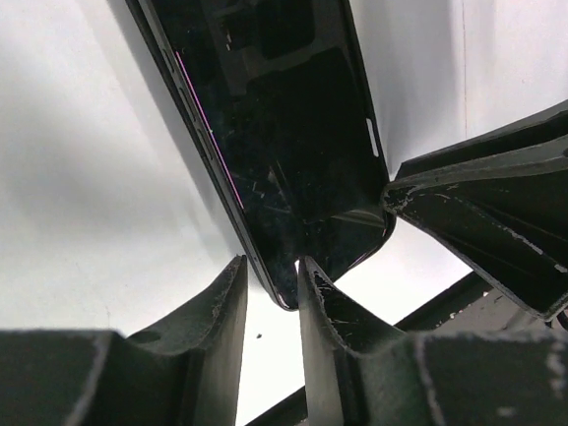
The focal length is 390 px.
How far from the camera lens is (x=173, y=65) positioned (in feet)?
0.400

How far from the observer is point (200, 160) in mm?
147

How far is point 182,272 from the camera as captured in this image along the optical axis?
0.158m

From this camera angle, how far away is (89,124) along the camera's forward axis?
0.412ft

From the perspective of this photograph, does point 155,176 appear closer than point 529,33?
Yes

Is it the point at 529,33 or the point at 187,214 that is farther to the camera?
the point at 529,33

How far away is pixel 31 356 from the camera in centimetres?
3.2

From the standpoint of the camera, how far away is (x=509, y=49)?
208 mm

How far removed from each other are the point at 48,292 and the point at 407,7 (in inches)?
7.32

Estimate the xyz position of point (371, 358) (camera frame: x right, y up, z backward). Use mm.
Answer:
(10, -16, -42)

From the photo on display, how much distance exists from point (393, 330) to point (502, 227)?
3.43 inches

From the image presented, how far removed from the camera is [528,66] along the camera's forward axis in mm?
219

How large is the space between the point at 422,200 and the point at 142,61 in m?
0.117

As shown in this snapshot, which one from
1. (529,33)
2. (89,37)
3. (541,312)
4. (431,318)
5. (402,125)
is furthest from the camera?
(431,318)

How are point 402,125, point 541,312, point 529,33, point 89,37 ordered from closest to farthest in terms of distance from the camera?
1. point 89,37
2. point 541,312
3. point 402,125
4. point 529,33

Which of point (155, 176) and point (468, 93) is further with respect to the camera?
point (468, 93)

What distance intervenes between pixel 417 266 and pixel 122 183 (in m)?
0.170

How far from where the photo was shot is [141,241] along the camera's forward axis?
0.478 ft

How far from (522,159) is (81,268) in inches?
6.26

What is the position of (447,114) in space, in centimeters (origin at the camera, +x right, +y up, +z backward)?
(8.5, 5.1, -20.1)

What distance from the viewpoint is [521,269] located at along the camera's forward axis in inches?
5.68

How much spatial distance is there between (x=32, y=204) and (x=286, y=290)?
0.341 feet

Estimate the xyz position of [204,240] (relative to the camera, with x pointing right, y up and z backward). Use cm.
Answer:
(-3.3, -1.1, -15.8)
